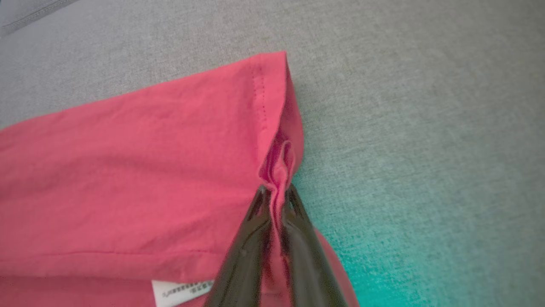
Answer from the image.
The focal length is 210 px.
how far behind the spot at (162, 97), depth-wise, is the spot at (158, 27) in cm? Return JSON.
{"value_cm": 3.6}
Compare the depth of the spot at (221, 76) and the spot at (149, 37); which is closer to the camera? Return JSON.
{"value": "spot at (221, 76)"}
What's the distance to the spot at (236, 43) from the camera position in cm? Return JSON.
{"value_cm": 13.6}
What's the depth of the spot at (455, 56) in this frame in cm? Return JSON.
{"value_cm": 11.2}
